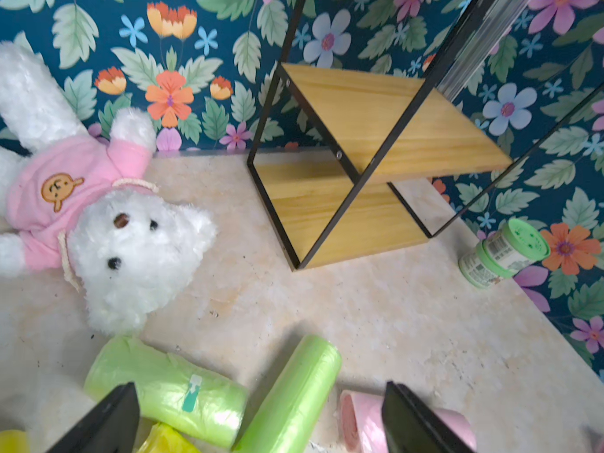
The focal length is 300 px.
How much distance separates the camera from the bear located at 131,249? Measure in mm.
It's roughly 250 millimeters from the lens.
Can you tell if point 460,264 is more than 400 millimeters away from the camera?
Yep.
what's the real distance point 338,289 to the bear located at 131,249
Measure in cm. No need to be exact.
Looks like 28 centimeters.
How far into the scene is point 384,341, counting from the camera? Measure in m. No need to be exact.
Approximately 0.41 meters.
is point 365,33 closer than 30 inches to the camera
Yep.
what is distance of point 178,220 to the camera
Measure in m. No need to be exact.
Approximately 0.30 meters.
